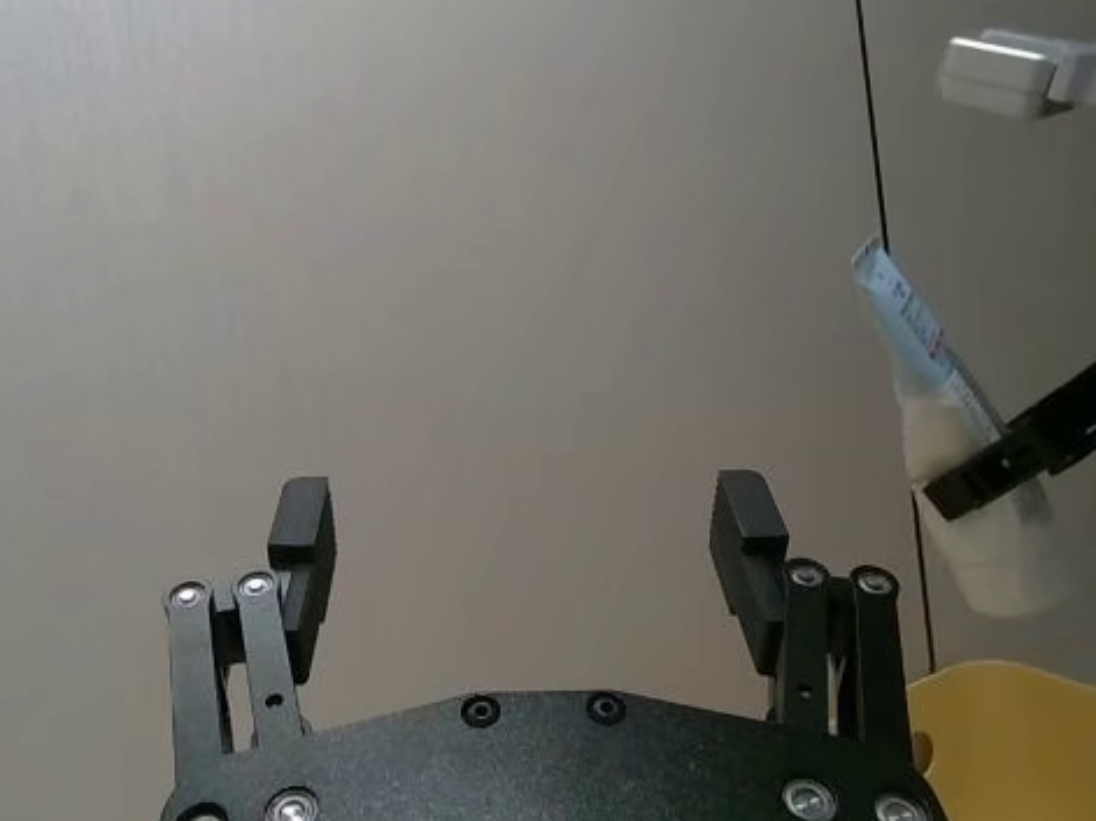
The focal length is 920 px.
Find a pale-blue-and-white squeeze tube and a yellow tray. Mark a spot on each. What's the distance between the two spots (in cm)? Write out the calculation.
Pale-blue-and-white squeeze tube: pixel (1004, 547), depth ≈ 37.1 cm
Yellow tray: pixel (1071, 784), depth ≈ 55.2 cm
Difference in the image plane ≈ 23.6 cm
Depth difference = 55.2 − 37.1 = 18.1 cm
Distance = √(difference in the image plane² + depth difference²) = √(23.6² + 18.1²) = 29.7 cm
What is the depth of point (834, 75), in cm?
53.9
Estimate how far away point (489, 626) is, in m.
0.458
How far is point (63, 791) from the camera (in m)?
0.379
